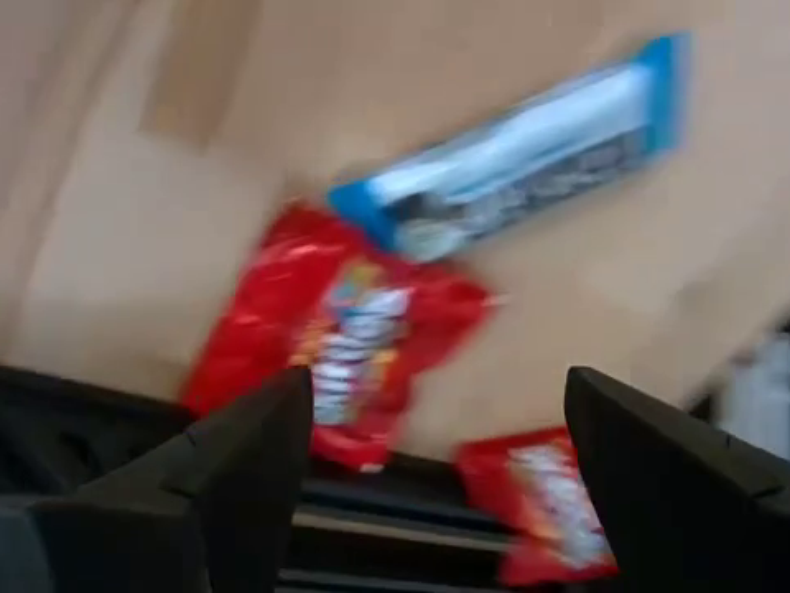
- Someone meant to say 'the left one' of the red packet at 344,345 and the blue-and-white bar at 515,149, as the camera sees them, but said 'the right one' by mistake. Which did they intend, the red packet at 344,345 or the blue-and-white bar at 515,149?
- the red packet
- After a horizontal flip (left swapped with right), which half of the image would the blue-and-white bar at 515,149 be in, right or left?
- left
